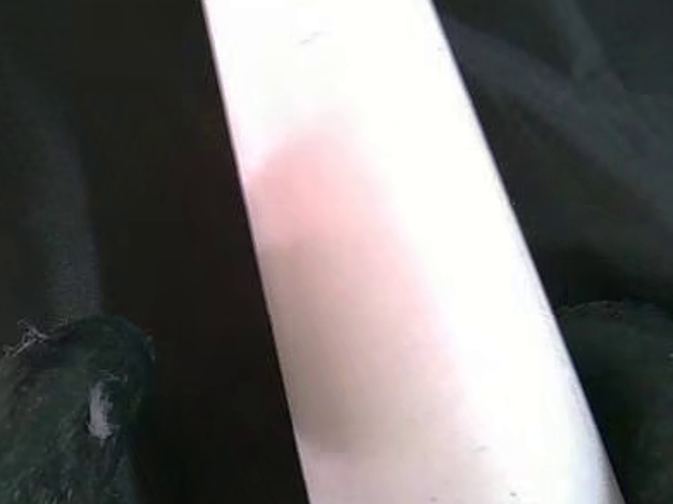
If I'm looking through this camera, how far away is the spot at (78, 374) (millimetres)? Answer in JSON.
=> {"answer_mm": 75}
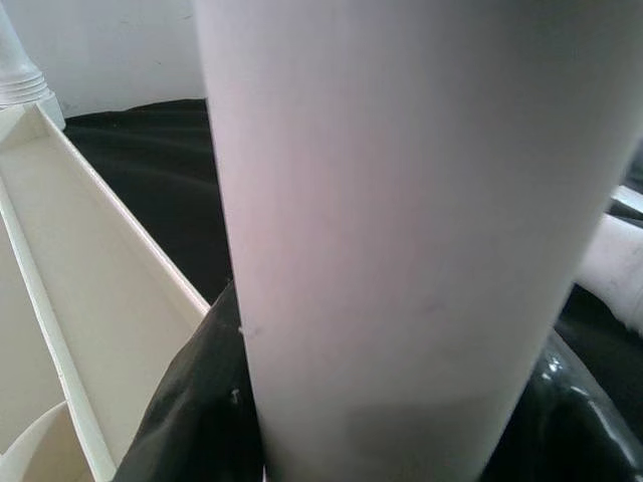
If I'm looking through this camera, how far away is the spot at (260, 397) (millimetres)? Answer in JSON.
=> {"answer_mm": 60}
